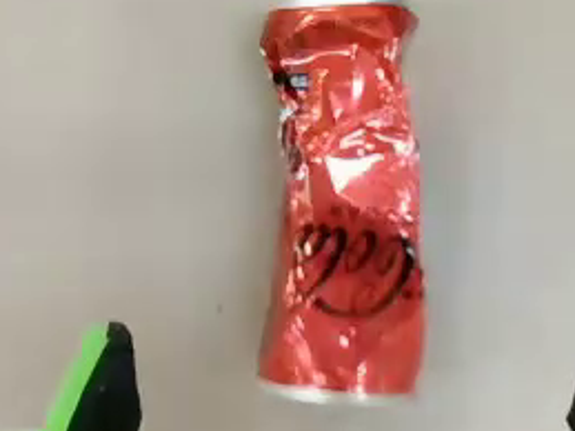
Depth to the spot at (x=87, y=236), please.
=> 0.281 metres
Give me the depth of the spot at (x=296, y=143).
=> 0.248 metres
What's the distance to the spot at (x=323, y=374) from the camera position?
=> 0.235 metres
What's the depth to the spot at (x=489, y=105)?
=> 0.289 metres
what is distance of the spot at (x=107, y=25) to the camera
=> 0.287 metres
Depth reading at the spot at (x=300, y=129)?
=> 0.248 metres
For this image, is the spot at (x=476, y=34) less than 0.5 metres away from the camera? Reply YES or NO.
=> YES
